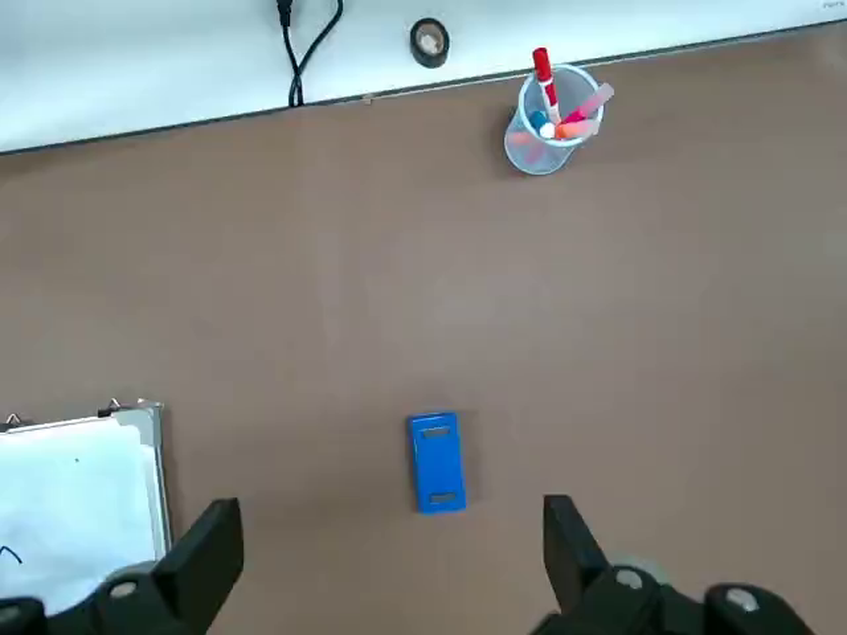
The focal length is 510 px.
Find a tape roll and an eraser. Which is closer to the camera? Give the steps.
Tape roll: pixel (430, 40), depth ~ 63.4 cm
Eraser: pixel (436, 461), depth ~ 56.8 cm
Comparison: 56.8 < 63.4
Closer to the camera: eraser
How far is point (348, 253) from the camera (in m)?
0.617
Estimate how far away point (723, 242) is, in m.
0.622
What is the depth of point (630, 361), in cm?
61.1
